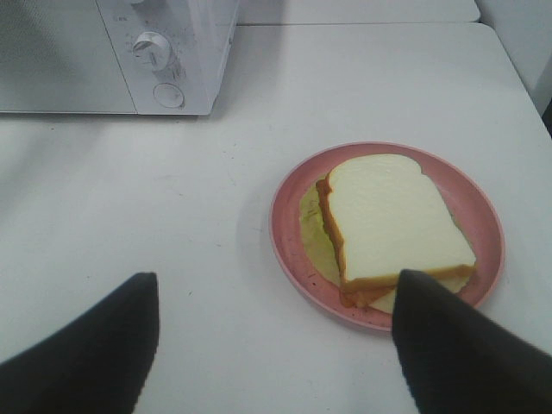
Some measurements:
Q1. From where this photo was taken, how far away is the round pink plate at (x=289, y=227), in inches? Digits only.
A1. 16.6

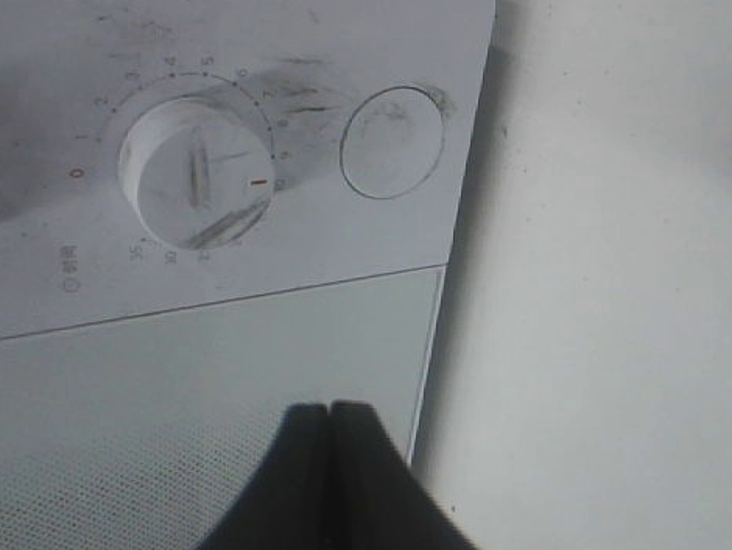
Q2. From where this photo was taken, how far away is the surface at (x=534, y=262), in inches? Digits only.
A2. 10.0

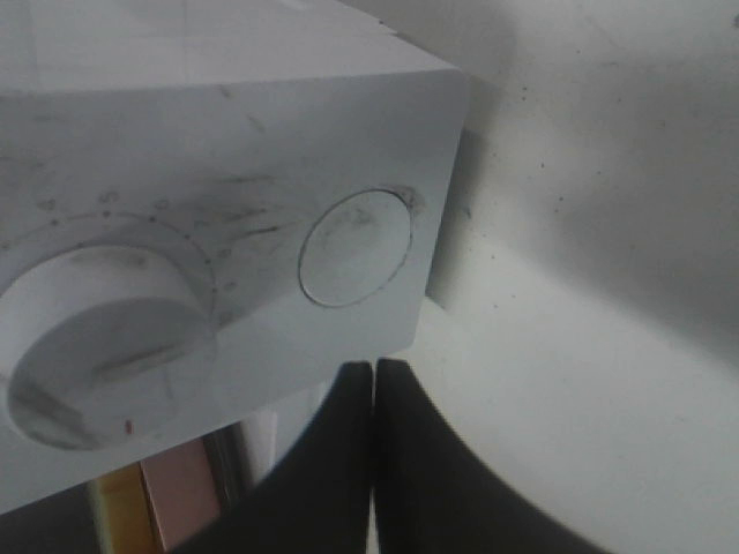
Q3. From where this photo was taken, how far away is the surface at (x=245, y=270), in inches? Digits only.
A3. 5.1

